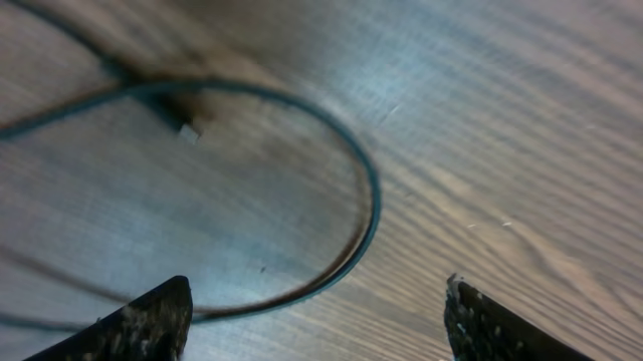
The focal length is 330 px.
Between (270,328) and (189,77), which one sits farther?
(270,328)

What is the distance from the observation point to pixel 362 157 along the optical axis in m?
0.146

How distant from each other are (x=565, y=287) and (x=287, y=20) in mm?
207

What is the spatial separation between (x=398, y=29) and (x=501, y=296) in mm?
155

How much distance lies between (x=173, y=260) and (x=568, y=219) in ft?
0.660

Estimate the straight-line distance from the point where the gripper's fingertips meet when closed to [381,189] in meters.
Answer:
0.070

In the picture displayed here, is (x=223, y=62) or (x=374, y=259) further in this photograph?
(x=374, y=259)

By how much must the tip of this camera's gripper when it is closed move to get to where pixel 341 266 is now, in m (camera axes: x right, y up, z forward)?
(0.010, -0.009, 0.068)

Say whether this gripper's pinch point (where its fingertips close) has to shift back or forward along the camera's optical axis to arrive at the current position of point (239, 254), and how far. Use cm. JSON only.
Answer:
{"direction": "forward", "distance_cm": 5.9}

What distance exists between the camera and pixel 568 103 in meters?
0.149

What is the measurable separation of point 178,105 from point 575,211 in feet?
0.655

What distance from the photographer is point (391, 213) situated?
0.514ft

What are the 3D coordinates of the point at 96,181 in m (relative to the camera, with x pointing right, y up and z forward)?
(-0.094, 0.000, 0.135)

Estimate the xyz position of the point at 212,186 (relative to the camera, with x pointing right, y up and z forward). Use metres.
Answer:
(-0.048, -0.002, 0.142)

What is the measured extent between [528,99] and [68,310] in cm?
23.5

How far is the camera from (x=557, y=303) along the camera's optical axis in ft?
0.625

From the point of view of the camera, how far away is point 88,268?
147 mm

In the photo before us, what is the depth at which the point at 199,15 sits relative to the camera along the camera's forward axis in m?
0.119

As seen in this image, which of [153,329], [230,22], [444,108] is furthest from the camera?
[444,108]

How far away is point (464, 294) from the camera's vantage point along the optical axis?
0.280ft

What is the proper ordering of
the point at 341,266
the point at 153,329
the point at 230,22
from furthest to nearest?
1. the point at 341,266
2. the point at 230,22
3. the point at 153,329

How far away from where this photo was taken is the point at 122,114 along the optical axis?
0.127 metres

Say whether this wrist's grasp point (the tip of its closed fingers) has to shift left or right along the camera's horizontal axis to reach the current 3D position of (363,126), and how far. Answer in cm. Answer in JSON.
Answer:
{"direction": "right", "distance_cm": 1.8}

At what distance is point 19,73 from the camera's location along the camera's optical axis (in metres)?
0.119

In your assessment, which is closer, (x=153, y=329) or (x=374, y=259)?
(x=153, y=329)

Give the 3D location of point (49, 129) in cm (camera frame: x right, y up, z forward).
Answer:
(-10.7, 2.0, 12.6)
